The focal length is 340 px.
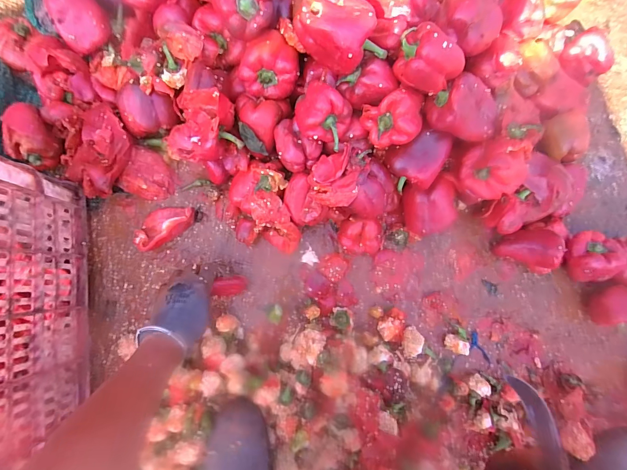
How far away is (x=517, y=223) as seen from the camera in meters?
0.59

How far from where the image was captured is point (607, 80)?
714mm

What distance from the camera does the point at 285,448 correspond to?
21.17 inches

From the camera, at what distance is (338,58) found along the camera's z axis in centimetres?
44.3

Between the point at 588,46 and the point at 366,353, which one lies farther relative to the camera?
the point at 588,46

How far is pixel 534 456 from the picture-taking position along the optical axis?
0.28 meters

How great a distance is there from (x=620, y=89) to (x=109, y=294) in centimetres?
109.4

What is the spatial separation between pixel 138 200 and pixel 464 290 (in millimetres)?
623

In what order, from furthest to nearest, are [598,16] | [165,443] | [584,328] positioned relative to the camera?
[598,16] → [584,328] → [165,443]

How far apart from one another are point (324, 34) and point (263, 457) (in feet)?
1.95

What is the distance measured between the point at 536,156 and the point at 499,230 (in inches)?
5.66

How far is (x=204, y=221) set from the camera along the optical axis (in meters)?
0.60

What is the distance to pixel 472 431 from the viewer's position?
588mm

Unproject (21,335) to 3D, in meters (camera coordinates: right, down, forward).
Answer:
(-0.375, 0.130, 0.431)

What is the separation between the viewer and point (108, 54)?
0.56 meters

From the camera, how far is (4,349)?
0.41 meters

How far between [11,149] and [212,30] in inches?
15.03

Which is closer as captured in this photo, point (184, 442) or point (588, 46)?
point (184, 442)

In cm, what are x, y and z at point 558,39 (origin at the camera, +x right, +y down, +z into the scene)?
(46.0, -36.6, 62.9)

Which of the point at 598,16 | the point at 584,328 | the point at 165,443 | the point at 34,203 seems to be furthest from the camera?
the point at 598,16

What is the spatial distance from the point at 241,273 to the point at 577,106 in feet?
2.21

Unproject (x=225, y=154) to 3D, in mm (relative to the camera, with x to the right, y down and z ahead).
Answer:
(-145, -133, 556)

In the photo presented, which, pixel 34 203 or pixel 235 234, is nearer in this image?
pixel 34 203
